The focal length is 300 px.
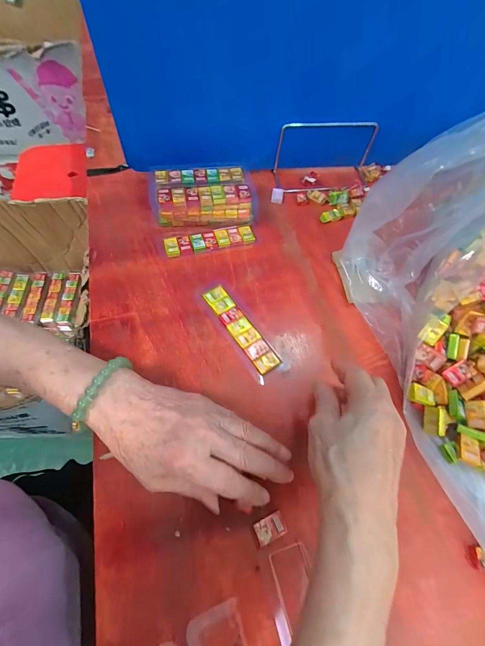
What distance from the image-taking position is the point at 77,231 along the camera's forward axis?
1.906 feet

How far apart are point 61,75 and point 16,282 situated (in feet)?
2.050

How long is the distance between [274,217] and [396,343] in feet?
0.793

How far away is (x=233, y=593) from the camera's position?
0.767 ft

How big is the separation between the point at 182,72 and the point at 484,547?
0.498 m

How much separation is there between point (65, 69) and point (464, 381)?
1.163 m

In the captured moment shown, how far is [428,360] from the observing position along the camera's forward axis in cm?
29.6

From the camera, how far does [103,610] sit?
22.6cm

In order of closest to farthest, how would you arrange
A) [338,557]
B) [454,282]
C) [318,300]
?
[338,557] → [454,282] → [318,300]

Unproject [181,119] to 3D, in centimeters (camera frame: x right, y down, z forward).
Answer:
(-7.9, -26.6, 39.1)

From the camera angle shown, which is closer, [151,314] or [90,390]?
[90,390]

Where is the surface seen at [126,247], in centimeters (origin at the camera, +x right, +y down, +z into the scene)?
(-15.3, -10.1, 39.6)

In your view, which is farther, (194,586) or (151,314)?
(151,314)

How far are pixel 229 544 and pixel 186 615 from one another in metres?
0.053

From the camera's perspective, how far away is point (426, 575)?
0.249 meters

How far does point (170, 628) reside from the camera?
0.221 metres

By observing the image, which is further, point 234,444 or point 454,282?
point 454,282

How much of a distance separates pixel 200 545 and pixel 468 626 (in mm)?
218

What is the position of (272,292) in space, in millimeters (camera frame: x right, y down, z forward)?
(38, -38, 379)

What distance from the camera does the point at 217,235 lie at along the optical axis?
15.95 inches

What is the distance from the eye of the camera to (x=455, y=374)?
0.296m

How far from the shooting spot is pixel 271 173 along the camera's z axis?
48.7cm

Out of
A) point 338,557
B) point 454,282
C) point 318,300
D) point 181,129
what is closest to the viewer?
point 338,557
